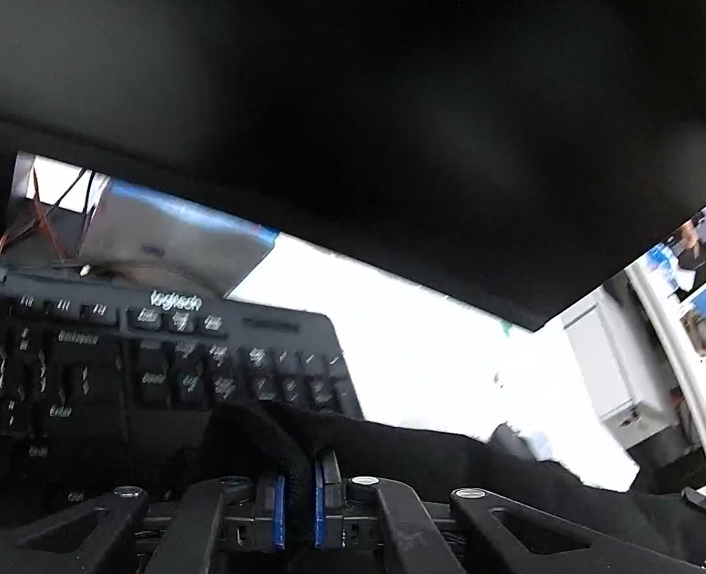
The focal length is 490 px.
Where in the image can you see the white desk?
[435, 348]

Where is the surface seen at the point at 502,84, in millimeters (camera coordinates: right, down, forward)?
(44, -60, 130)

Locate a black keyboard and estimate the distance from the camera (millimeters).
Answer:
(42, 374), 163 millimeters

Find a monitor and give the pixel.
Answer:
[304, 67]

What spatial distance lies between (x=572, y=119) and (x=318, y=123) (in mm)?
81

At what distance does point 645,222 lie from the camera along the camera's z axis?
182 millimetres

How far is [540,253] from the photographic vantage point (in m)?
0.19

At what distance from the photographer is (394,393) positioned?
28.7 cm

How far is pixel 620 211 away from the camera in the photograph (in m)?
0.18

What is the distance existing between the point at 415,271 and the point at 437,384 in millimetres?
140

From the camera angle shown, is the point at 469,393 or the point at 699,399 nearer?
the point at 469,393

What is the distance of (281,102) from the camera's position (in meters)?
0.13

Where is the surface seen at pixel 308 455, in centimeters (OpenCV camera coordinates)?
(-1.1, 4.3, 11.9)

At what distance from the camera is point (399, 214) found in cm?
16.8

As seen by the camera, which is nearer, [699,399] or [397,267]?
[397,267]

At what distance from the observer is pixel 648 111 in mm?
138

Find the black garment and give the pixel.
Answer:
(435,459)

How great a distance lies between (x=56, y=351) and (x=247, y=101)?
0.418 ft

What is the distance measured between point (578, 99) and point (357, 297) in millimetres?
210

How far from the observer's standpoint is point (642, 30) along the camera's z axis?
113mm

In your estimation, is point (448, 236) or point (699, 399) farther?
point (699, 399)
